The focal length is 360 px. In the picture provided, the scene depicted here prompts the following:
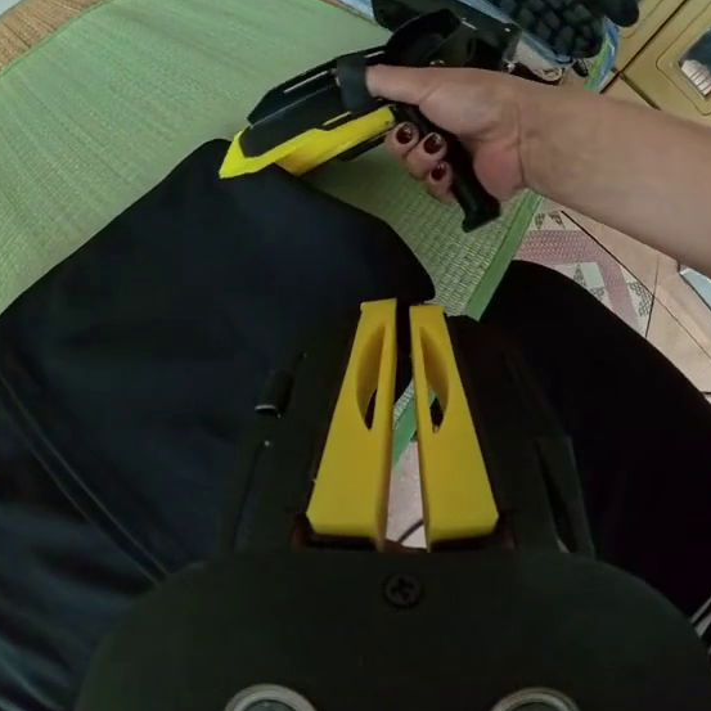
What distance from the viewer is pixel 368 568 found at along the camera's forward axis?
0.054m

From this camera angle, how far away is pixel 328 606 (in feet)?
0.164

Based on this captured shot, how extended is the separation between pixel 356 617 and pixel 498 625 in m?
0.021

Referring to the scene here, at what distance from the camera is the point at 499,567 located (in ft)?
0.166

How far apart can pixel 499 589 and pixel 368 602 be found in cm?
2.1

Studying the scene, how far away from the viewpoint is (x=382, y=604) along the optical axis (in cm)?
4.9

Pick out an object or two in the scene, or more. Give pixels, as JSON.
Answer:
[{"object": "green woven mat", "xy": [103, 113]}, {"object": "black pants", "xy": [129, 410]}]

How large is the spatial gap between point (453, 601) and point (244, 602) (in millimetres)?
33

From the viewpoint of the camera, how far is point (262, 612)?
0.050m

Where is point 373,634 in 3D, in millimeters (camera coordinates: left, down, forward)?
(-1, 42, 46)

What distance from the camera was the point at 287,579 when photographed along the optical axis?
0.175ft

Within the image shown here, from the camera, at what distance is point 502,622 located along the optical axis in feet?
0.145

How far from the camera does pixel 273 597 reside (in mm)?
51

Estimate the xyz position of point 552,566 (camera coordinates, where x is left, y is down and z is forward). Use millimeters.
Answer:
(-31, 36, 49)

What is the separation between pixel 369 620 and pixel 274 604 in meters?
0.015
